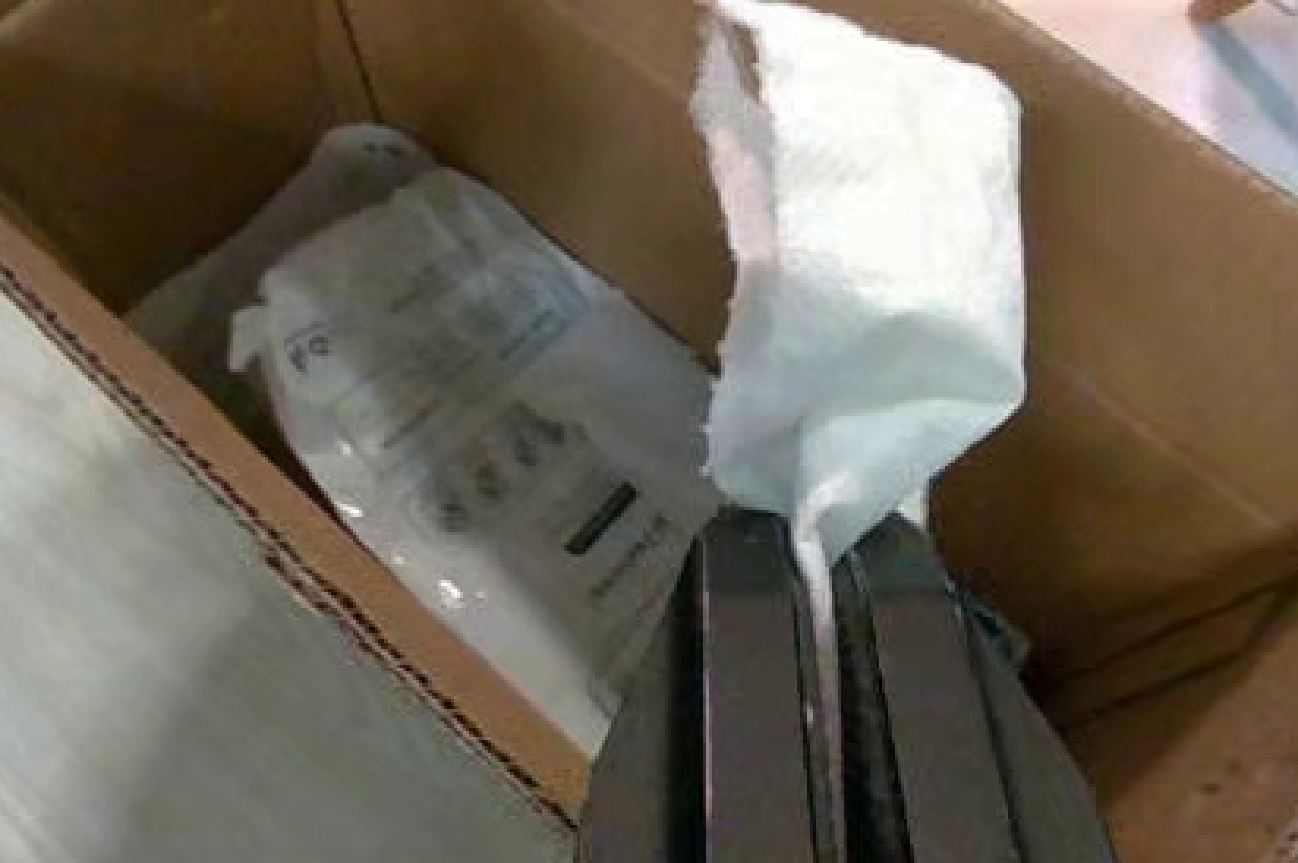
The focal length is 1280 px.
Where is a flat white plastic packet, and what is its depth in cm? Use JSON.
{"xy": [461, 429], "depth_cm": 49.1}
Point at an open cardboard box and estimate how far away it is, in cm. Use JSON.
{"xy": [474, 23], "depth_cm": 45.8}
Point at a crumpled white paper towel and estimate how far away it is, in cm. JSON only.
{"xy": [858, 285], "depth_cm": 8.7}
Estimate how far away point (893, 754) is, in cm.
7.4
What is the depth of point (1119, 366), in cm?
34.6
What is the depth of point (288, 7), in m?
0.50
